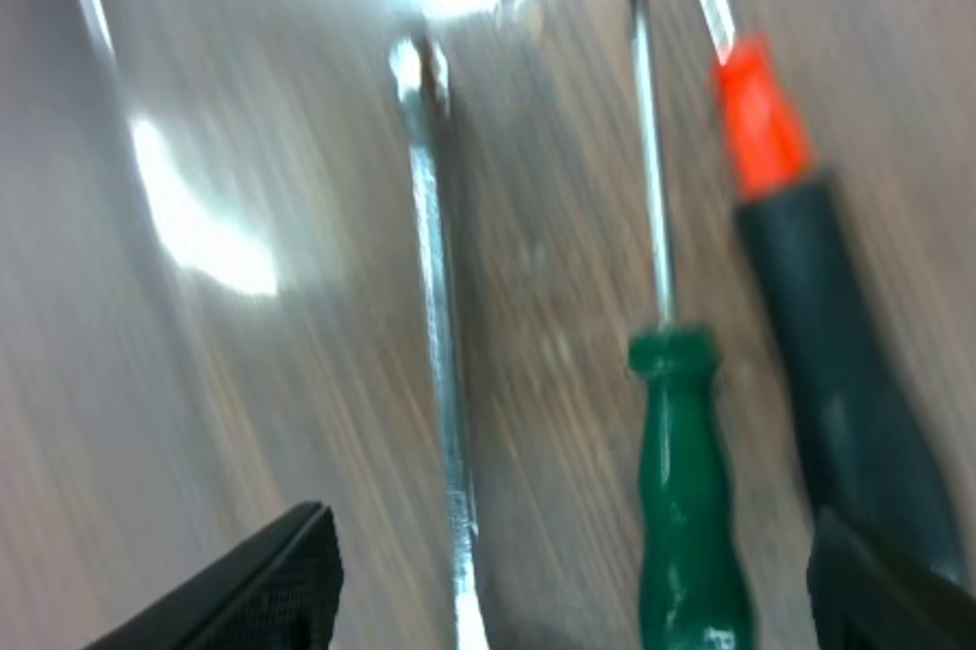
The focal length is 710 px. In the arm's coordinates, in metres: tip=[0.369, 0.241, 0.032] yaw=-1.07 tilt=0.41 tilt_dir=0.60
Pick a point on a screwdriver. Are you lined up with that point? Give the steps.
Screwdriver: pixel (696, 603)
Going straight down, the gripper lands at: (585, 461)
Offset right in the picture: about 0.019 m
Offset up in the picture: about -0.016 m
Picture right, in the arm's axes = (cos(yaw), sin(yaw)) = (cos(-1.07), sin(-1.07)) = (0.480, -0.877)
Picture up, in the arm's axes = (-sin(yaw), cos(yaw)) = (0.877, 0.480)
Move = offset right * picture right + offset up * picture up = 0.019 * (0.480, -0.877) + (-0.016) * (0.877, 0.480) = (-0.005, -0.024) m
New position = tip + move = (0.369, 0.241) + (-0.005, -0.024) = (0.364, 0.217) m
Distance to move = sqrt((-0.005)^2 + (-0.024)^2) = 0.025 m
Lined up (within 0.02 m)? 0.025 >= 0.02, so no
